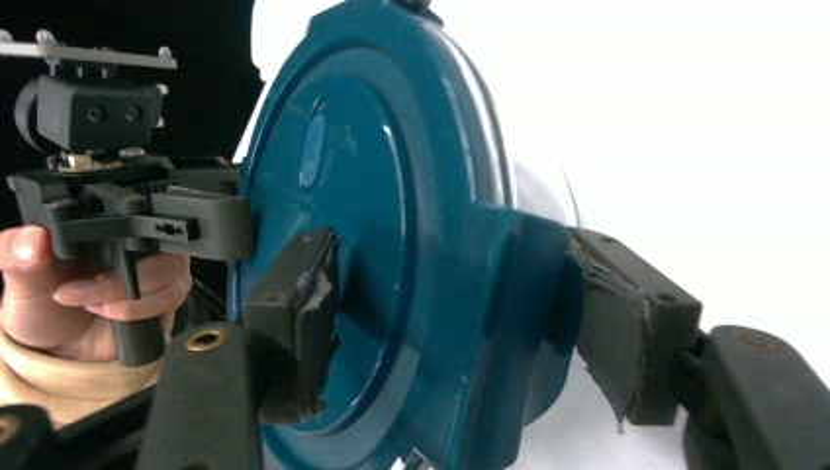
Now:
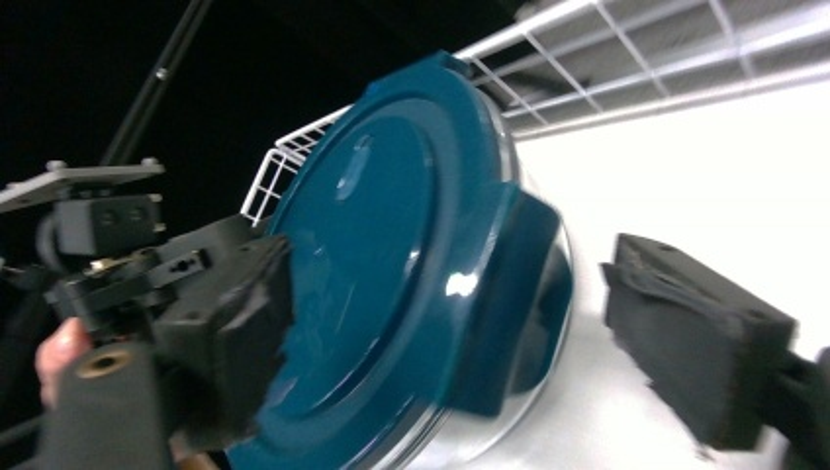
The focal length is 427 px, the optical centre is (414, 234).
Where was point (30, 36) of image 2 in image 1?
out of view
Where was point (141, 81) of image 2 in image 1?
out of view
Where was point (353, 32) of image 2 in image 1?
out of view
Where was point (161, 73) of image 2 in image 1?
out of view
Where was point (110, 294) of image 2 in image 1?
moved
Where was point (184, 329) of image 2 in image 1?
on the gripper
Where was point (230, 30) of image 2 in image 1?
out of view
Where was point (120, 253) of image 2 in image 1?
moved
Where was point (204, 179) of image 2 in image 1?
out of view
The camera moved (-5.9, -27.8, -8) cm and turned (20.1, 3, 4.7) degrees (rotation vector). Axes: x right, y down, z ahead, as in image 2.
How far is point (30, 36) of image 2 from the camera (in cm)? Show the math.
In image 1: out of view, so can't triangulate
Depth: about 89.0 cm
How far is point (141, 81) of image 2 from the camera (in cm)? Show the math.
In image 1: out of view, so can't triangulate
Depth: about 100.6 cm
